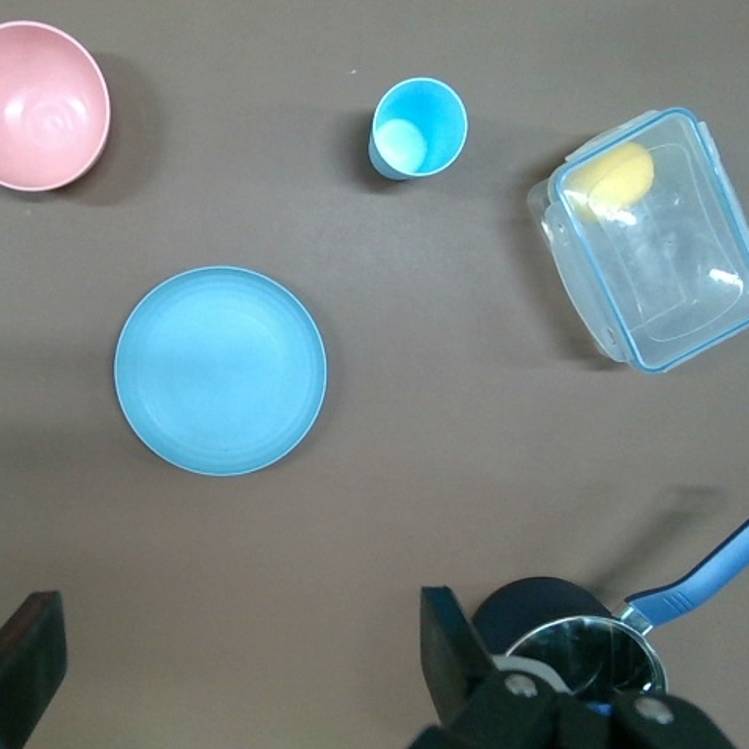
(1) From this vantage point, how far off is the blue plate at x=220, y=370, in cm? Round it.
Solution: 59 centimeters
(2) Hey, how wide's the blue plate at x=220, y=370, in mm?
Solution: 203 millimeters
